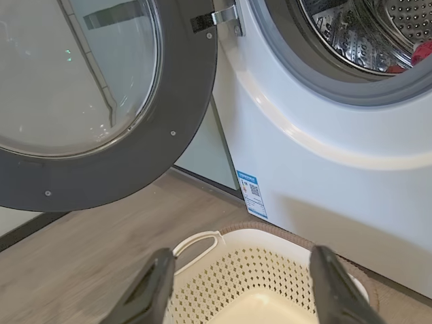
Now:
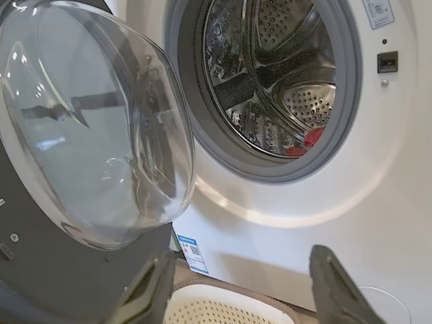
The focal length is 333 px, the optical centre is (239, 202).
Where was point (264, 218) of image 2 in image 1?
[342, 154]
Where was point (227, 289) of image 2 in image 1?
[286, 239]
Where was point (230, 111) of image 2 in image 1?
[317, 17]
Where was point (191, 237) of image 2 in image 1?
[251, 174]
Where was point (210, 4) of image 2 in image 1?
out of view
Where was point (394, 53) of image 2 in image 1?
out of view
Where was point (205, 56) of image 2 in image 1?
out of view
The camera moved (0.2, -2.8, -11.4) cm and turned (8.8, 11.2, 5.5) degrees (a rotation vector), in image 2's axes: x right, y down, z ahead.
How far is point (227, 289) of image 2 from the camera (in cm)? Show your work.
Same point in image 1: (286, 239)
Lens distortion: small
Without the rotation = (286, 239) rotated by (-8.8, -11.2, -5.5) degrees = (227, 290)
Parallax in y = 290 - 289 = 1 px, too small to triangulate
Depth by eye ≈ 63.6 cm
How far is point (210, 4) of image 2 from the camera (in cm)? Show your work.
Same point in image 1: out of view, so can't triangulate
Depth by eye ≈ 51.7 cm
